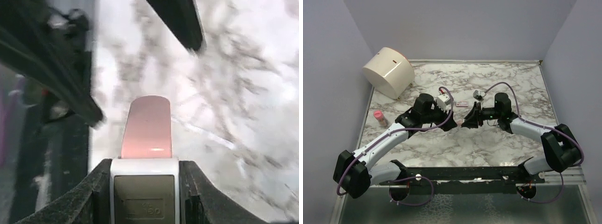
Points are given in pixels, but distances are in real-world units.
[INFO] line length point column 229, row 176 to point column 272, row 190: 1.6 inches.
[INFO] d(point column 273, row 141, point column 178, row 60): 6.3 inches.
[INFO] depth at point column 272, row 190: 10.3 inches.
[INFO] point column 41, row 151 observed depth: 17.6 inches.
[INFO] estimated 3D distance, point column 41, row 151 to point column 157, row 51: 8.1 inches.
[INFO] distance from camera to point column 229, row 176: 11.3 inches.
